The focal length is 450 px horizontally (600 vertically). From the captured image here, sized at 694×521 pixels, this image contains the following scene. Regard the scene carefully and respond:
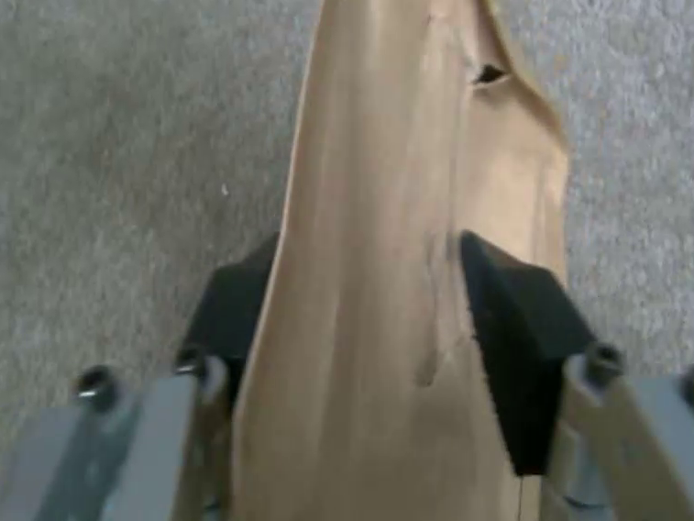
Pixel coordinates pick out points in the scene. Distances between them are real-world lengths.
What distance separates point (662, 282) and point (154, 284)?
166mm

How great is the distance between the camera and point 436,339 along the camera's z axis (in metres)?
0.134

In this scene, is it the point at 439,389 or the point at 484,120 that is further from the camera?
the point at 484,120

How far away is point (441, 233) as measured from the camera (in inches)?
5.66

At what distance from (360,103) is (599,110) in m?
0.093

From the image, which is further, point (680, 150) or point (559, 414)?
point (680, 150)

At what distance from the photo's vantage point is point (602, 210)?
15.4cm

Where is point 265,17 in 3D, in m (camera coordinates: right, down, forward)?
(-0.034, -0.075, 0.183)

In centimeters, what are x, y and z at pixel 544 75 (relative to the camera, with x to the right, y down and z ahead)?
(7.4, -5.2, 16.9)

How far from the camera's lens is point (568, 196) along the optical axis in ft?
0.505

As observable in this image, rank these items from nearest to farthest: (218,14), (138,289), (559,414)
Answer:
1. (559,414)
2. (138,289)
3. (218,14)

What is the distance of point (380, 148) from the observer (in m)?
0.142

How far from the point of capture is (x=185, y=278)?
0.147 metres

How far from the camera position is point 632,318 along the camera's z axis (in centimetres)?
14.2

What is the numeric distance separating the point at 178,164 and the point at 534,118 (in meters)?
0.128

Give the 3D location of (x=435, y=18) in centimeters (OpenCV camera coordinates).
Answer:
(3.1, -6.4, 15.9)

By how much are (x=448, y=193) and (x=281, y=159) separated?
0.060m

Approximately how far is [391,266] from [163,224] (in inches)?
3.17

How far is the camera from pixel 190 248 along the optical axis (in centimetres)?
15.1

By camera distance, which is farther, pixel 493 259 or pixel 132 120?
pixel 132 120

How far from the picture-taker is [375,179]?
13.9 centimetres

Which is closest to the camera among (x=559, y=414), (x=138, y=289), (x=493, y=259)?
(x=559, y=414)

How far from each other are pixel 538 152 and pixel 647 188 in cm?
4.0
